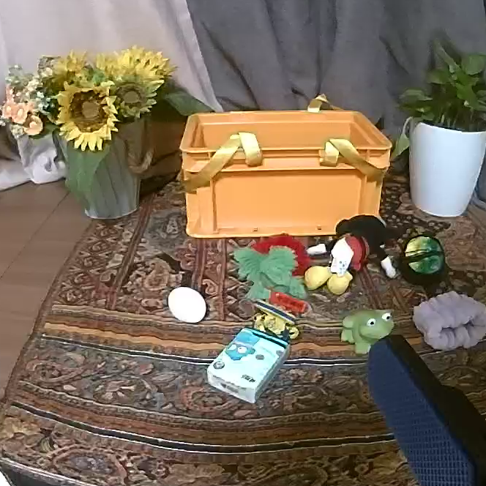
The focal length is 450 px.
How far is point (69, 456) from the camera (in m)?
0.352
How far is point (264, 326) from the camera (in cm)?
46.8
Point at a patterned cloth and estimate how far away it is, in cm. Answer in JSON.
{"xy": [111, 434], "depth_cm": 37.3}
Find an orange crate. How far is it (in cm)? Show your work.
Pixel: (310, 170)
Edges: (182, 175), (385, 170)
Size in pixels = sqrt((385 - 182)**2 + (175 - 170)**2) = 203 px
Physical size ~ 28.4 cm
Distance = focal length * physical size / size in pixels = 450 * 28.4 / 203 = 63.0 cm
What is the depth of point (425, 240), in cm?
51.0
